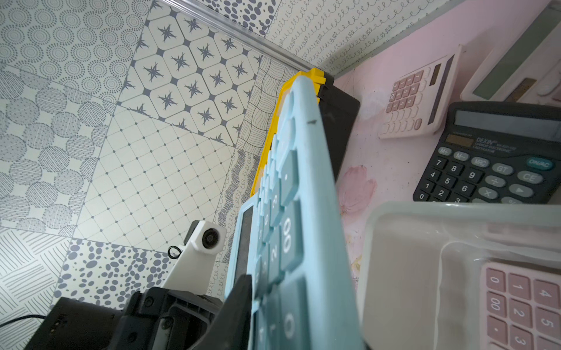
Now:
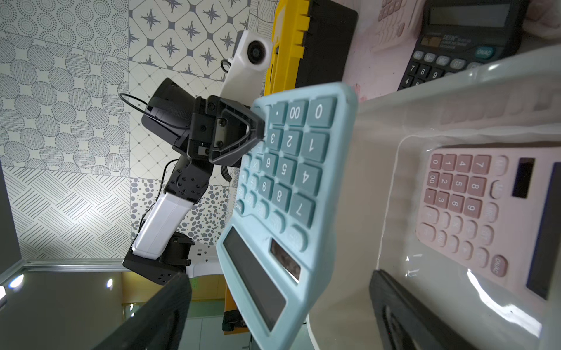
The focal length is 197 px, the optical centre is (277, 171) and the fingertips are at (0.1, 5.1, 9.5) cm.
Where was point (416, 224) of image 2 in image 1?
out of view
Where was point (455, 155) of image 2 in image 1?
[527, 277]
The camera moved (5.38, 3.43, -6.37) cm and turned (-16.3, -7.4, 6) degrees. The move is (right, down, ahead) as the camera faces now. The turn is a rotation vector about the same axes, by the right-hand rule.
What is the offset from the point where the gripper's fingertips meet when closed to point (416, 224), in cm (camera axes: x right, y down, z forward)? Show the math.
In image 1: out of view, so can't triangulate
Depth ~ 27.4 cm
Right of the camera ~ 19.4 cm
Down from the camera ~ 6.9 cm
From the fingertips = (right, down, depth) - fingertips = (19.4, 6.9, 27.4) - (0.1, 5.1, 9.5) = (19.3, 1.8, 17.9) cm
Would the fingertips close on that exact spot? no
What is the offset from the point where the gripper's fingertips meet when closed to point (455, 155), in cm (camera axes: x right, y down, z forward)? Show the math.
In image 1: (527, 277)
Lens distortion: small
Without the rotation = (527, 277) rotated by (16.3, 7.4, -6) degrees = (583, 197)
Disparity in x = 583 - 455 = 128 px
Pixels from centre = 583 - 277 = 306 px
Depth = (focal length * move right - pixels from centre * move ahead) / disparity = (197 * 5.38 - 306 * (-6.37)) / 128 = (1059.86 - (-1949.22)) / 128 = 3009.08 / 128 = 23.5 cm
Right of the camera = (x - centre x) * depth / focal length = (455 - 277) * 23.5 / 197 = 21.2 cm
Down from the camera = (y - centre y) * depth / focal length = (155 - 171) * 23.5 / 197 = -1.9 cm
From the fingertips = (right, down, depth) - fingertips = (21.2, -1.9, 23.5) - (0.1, 5.1, 9.5) = (21.1, -7.0, 14.0) cm
Would the fingertips close on that exact spot? no
